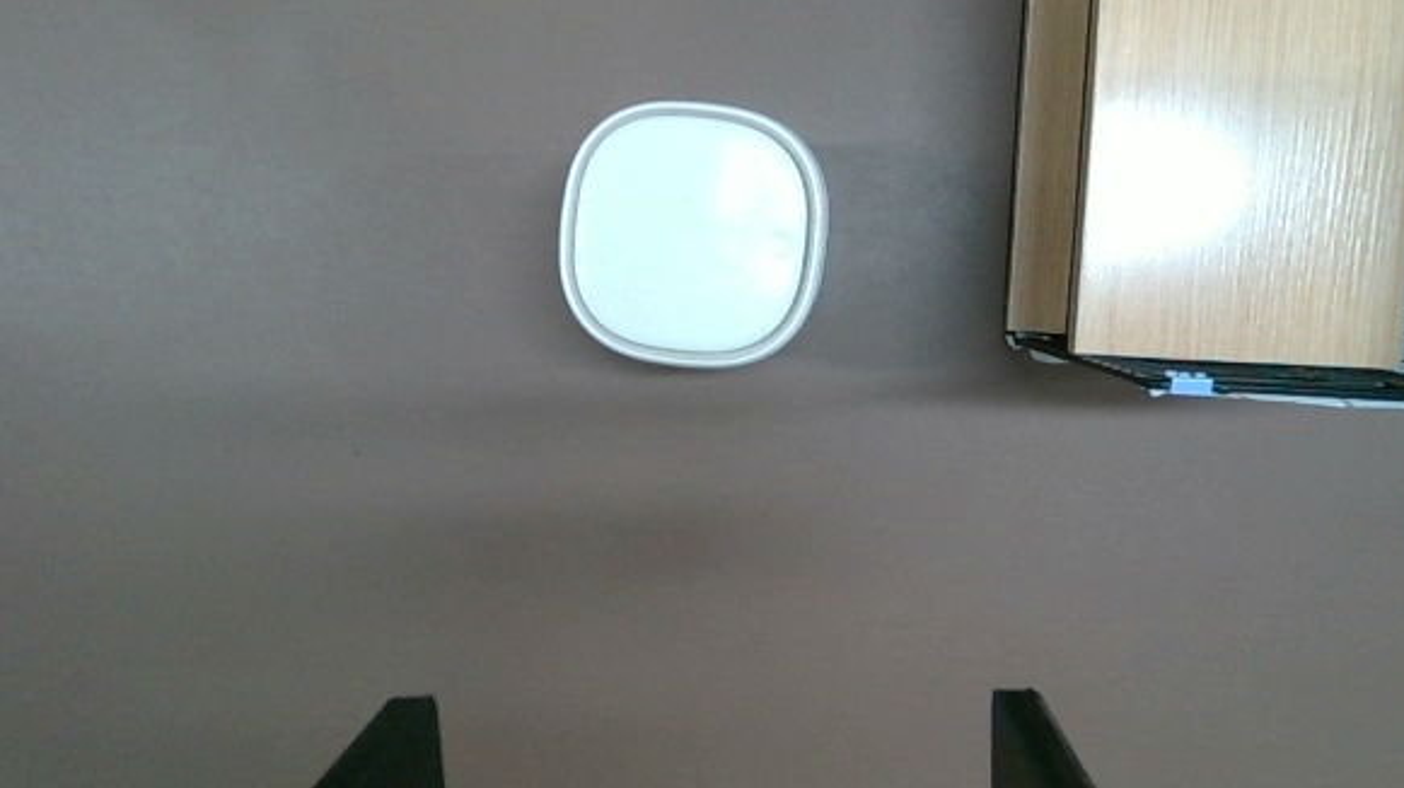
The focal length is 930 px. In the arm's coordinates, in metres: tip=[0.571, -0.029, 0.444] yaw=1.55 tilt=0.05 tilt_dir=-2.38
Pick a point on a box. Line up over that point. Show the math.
Box: at (1245, 73)
Where the gripper would land: (798, 382)
Error right in the picture ≈ 0.212 m
Error up in the picture ≈ 0.156 m
Picture right, in the arm's axes = (cos(yaw), sin(yaw)) = (cos(1.55), sin(1.55)) = (0.021, 1.000)
Picture up, in the arm's axes = (-sin(yaw), cos(yaw)) = (-1.000, 0.021)
Move = error right * picture right + error up * picture up = 0.212 * (0.021, 1.000) + 0.156 * (-1.000, 0.021) = (-0.152, 0.215) m
Target = tip + move = (0.571, -0.029) + (-0.152, 0.215) = (0.419, 0.186) m
Distance to move = sqrt((-0.152)^2 + 0.215^2) = 0.263 m
Lined up before the move (within 0.02 m)? 0.263 >= 0.02, so no
